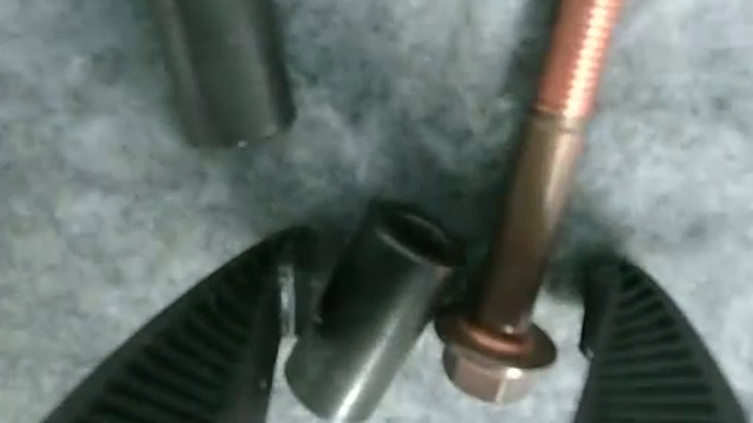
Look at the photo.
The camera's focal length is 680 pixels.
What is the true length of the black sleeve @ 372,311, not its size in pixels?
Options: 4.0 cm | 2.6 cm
4.0 cm
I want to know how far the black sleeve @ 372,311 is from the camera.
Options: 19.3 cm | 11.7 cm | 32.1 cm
11.7 cm
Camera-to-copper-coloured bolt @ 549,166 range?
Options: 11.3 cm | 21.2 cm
11.3 cm
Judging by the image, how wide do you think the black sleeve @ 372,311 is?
1.8 cm.
